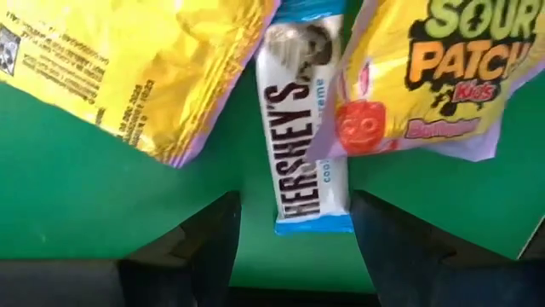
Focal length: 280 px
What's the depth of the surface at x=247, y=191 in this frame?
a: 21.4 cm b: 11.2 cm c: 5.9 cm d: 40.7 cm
b

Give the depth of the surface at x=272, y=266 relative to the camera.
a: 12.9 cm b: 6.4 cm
a

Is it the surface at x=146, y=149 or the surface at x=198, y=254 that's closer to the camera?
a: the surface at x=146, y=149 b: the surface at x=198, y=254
b

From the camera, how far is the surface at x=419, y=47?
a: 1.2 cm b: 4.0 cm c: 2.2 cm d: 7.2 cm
d

